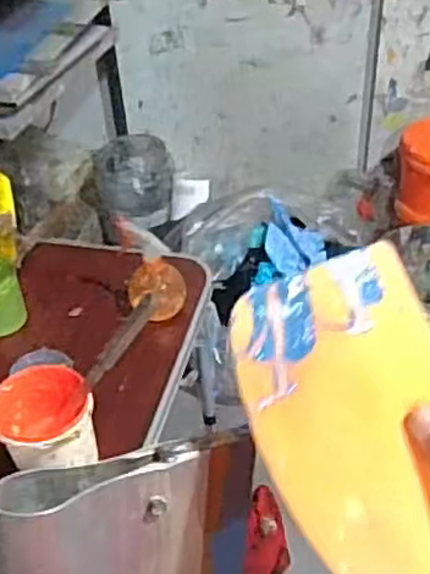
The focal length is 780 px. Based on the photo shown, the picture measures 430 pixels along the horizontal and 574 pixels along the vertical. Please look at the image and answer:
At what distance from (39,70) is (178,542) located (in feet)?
4.638

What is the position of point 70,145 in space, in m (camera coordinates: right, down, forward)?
(-0.436, -0.418, 2.439)

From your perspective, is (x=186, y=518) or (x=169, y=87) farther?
(x=169, y=87)

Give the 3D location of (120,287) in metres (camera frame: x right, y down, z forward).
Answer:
(-0.159, 0.004, 1.329)

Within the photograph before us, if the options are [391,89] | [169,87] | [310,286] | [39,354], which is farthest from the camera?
[169,87]

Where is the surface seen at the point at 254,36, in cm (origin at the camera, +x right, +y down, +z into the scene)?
(10.8, -66.7, 220.3)

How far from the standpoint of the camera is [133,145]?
8.075 feet

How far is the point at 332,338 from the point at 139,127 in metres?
2.174

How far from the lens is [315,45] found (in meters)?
2.167

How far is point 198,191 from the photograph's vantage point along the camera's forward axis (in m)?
2.353

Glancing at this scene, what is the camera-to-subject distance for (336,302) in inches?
13.66

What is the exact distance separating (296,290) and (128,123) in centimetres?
216.5

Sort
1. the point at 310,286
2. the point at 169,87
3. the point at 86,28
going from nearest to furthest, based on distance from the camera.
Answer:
the point at 310,286 → the point at 86,28 → the point at 169,87

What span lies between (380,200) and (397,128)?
192 mm

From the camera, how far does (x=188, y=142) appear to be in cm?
245.2

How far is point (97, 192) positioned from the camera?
99.51 inches

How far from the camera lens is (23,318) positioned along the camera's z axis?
50.62 inches

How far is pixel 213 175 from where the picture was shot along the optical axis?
249.2 cm

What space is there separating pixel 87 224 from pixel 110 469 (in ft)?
7.320

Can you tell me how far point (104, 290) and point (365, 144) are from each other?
1181mm

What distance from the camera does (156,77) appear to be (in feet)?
7.698

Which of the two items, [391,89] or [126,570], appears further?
[391,89]
